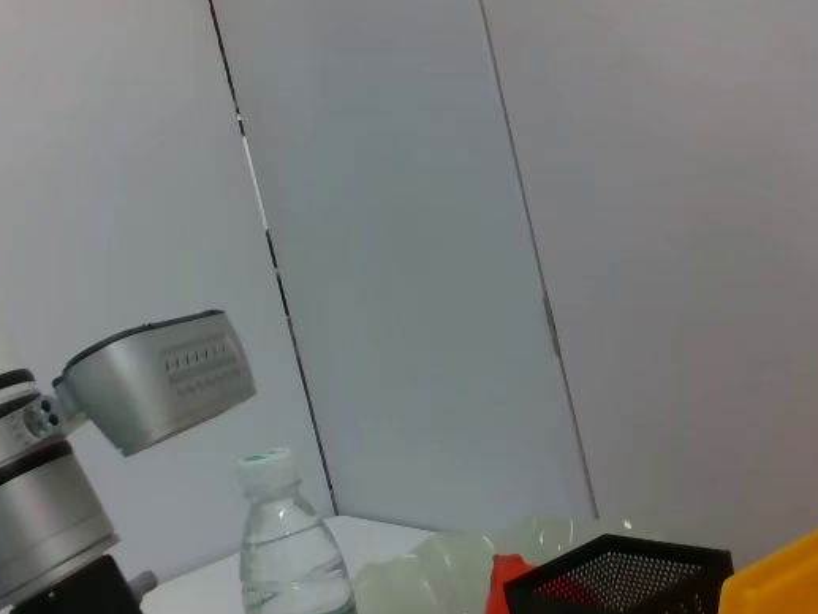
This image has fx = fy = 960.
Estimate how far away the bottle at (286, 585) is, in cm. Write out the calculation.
Real size ≈ 5.7 cm
Edge pixels: (243, 595), (346, 572)
Apparent size = √((346 − 243)² + (595 − 572)²) = 106 px
Depth = focal length × real size ÷ apparent size = 960 × 5.7 ÷ 106 = 51.6 cm
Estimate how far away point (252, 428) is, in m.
1.035
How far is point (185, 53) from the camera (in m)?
1.024
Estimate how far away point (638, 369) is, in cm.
66.9
